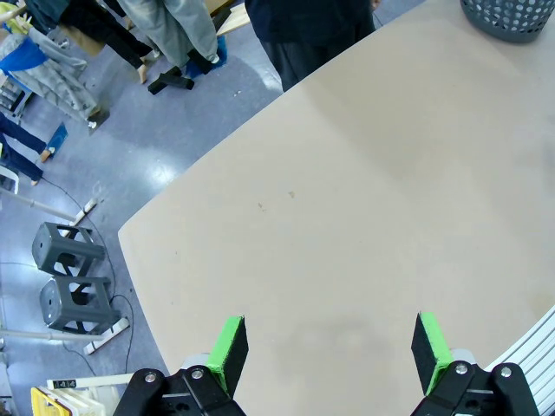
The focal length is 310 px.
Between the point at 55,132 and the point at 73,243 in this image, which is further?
the point at 55,132

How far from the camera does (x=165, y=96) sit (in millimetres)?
2052

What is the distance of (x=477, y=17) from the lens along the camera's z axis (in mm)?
434

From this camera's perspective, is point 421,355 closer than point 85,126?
Yes

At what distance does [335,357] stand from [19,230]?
11.522 feet

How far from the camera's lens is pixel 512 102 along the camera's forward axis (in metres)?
0.410

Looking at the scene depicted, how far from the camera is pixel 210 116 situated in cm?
181.5

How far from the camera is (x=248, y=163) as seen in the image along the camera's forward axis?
0.564 m

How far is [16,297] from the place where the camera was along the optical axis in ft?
7.485

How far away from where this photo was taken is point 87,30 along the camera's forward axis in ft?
5.467

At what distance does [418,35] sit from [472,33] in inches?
4.66

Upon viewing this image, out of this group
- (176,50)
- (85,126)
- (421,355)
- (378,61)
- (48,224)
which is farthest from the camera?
(85,126)

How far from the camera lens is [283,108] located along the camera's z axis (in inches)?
22.37

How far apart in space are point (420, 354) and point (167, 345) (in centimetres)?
53.0

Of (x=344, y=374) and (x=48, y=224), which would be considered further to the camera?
(x=48, y=224)

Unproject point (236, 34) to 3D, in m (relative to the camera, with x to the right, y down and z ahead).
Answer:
(-0.291, -1.280, 2.005)

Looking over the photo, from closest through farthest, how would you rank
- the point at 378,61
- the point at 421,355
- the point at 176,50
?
the point at 421,355 < the point at 378,61 < the point at 176,50

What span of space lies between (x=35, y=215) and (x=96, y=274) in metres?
1.316

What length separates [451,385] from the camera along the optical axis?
0.072 metres

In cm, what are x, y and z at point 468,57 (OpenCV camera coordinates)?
(35.9, -28.7, 45.8)

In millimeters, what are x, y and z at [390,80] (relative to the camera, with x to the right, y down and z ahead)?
(205, -236, 504)

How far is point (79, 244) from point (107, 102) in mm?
1363

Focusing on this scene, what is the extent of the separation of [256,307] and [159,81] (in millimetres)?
2048
